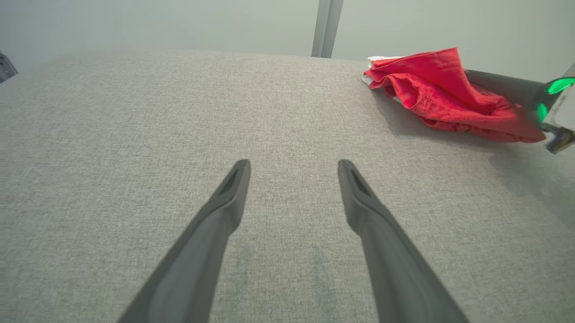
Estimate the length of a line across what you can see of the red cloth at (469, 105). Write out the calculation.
Real size ~ 16.4 cm
Edge pixels: (398, 58), (526, 142)
Size in pixels = sqrt((526 - 398)**2 + (142 - 58)**2) = 153 px
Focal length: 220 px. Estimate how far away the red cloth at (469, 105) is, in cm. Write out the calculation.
Depth = focal length * real size / size in pixels = 220 * 16.4 / 153 = 23.6 cm
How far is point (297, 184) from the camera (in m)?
0.180
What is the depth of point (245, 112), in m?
0.239
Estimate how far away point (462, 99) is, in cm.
23.5
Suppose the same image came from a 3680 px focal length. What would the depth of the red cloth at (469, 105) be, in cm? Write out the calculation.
Depth = focal length * real size / size in pixels = 3680 * 16.4 / 153 = 394.5 cm
